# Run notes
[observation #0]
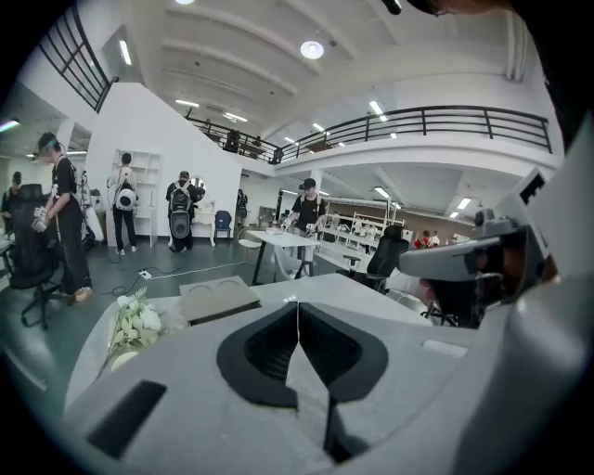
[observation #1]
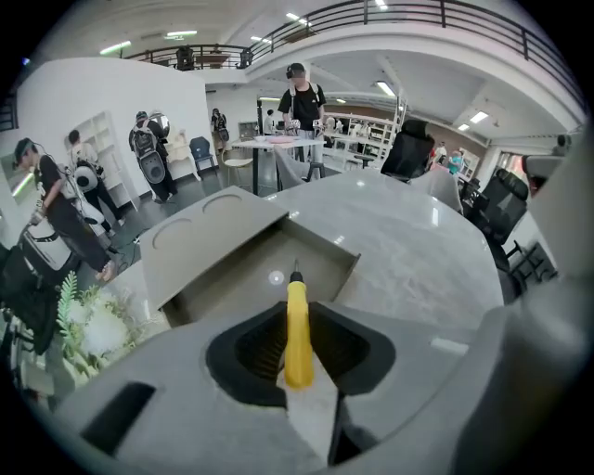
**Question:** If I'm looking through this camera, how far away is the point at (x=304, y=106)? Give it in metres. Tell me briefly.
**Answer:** That's 1.26 m.

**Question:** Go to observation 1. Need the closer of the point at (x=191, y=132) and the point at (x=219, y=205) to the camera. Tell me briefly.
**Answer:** Closer: the point at (x=219, y=205)

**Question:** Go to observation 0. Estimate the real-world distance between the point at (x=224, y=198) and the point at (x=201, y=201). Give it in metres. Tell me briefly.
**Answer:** It's about 0.56 m.

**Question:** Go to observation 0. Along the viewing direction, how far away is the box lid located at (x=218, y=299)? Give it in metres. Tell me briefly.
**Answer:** 0.40 m from the camera.

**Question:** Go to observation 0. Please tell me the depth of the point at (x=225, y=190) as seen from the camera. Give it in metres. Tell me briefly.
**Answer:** Maybe 3.29 m.

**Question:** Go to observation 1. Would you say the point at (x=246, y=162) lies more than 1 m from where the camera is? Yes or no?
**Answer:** Yes.

